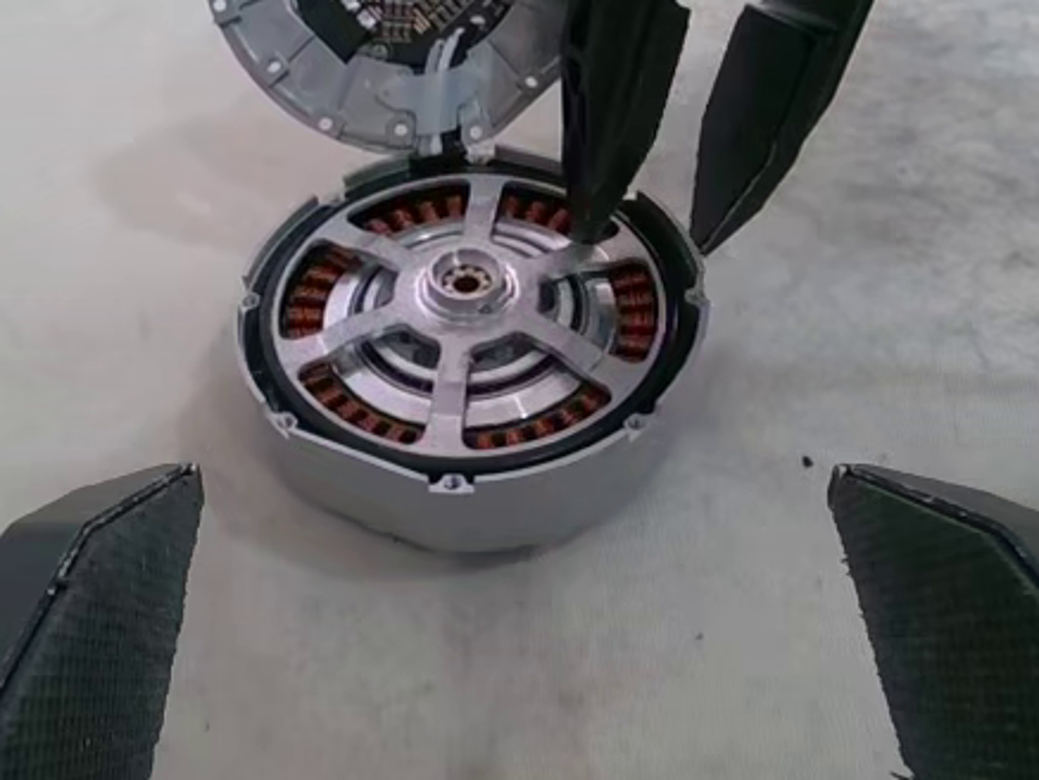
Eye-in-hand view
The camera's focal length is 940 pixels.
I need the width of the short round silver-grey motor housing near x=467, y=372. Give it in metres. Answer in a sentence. Width-wise, the short round silver-grey motor housing near x=467, y=372 comes in at 0.085 metres.
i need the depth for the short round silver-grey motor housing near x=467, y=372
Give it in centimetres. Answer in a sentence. The distance from the camera to the short round silver-grey motor housing near x=467, y=372 is 17.6 centimetres.
